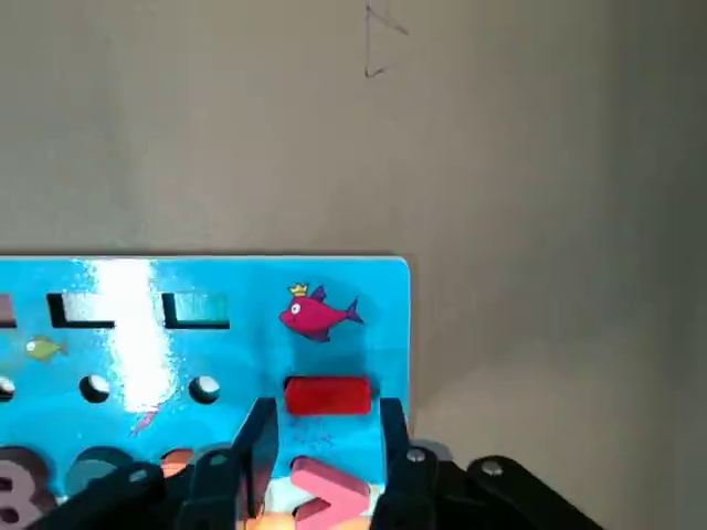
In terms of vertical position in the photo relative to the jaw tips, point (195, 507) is further down.
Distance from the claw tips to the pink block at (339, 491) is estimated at 4.1 centimeters.
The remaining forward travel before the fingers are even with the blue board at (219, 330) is 1.5 centimeters.
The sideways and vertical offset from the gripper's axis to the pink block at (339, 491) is 0.2 centimeters to the right and 3.9 centimeters down.
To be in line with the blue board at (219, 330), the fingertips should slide 4.5 centimeters to the left.
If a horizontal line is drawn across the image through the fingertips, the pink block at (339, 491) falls below it.
